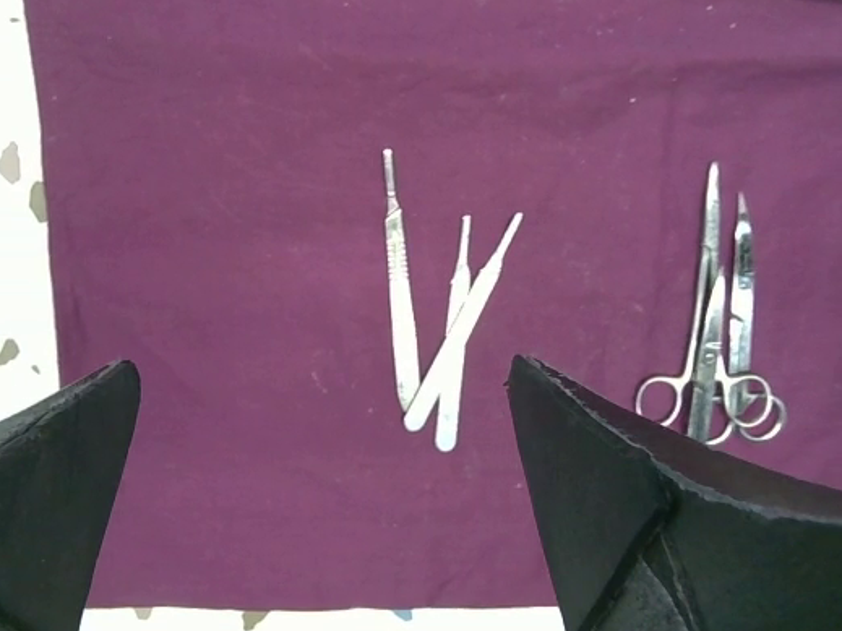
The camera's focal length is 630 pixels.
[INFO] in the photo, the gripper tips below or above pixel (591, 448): above
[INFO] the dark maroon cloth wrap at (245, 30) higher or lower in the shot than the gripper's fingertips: higher
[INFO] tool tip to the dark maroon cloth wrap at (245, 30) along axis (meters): 0.201
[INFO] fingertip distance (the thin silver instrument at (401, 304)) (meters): 0.176
